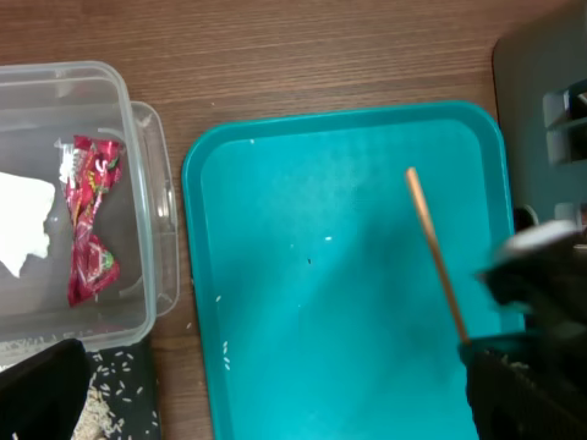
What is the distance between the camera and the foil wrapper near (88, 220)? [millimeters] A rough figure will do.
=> roughly 300 mm
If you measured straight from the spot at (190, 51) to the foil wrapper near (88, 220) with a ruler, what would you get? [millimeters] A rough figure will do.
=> roughly 175 mm
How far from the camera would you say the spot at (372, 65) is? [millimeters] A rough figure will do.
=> roughly 382 mm
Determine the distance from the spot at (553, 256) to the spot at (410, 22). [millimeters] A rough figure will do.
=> roughly 288 mm
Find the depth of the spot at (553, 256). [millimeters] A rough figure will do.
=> roughly 190 mm
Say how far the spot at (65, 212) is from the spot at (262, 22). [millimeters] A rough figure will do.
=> roughly 244 mm
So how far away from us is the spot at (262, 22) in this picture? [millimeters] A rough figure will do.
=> roughly 366 mm
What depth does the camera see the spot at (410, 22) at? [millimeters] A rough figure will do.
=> roughly 388 mm
